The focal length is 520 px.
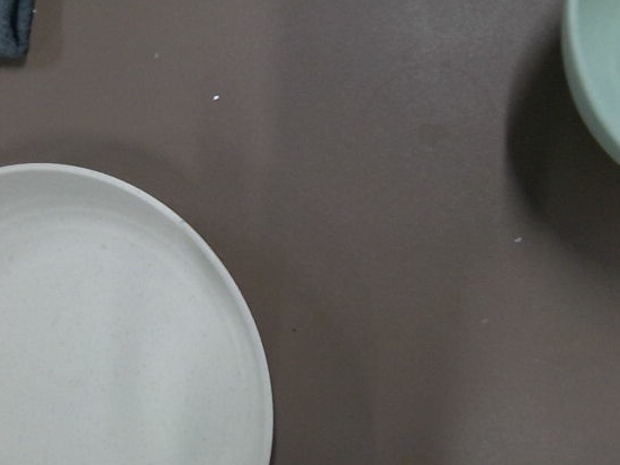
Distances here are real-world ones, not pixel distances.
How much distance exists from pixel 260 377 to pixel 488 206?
120 mm

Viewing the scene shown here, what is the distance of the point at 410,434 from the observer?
222mm

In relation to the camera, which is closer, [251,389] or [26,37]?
[251,389]

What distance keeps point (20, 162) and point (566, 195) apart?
0.245m

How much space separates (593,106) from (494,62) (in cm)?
6.3

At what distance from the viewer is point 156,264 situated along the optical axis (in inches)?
9.14

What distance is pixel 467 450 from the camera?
21.9 cm

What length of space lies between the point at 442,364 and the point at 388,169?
87 millimetres

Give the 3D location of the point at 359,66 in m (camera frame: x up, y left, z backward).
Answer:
(0.071, -0.021, -0.224)

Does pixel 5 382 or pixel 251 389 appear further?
pixel 5 382

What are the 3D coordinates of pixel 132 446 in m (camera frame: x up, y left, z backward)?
(-0.097, 0.080, -0.236)

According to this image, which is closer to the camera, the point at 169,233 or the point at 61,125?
the point at 169,233

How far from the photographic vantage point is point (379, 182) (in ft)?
0.733

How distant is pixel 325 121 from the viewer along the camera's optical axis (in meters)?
0.227

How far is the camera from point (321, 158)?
227mm

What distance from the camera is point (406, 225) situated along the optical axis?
0.222 metres

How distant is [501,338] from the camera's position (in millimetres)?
216

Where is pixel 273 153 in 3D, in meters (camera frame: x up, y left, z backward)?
(0.035, 0.016, -0.230)

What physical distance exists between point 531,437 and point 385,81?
0.536 feet

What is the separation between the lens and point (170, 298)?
232 millimetres

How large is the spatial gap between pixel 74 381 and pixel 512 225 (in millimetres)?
207
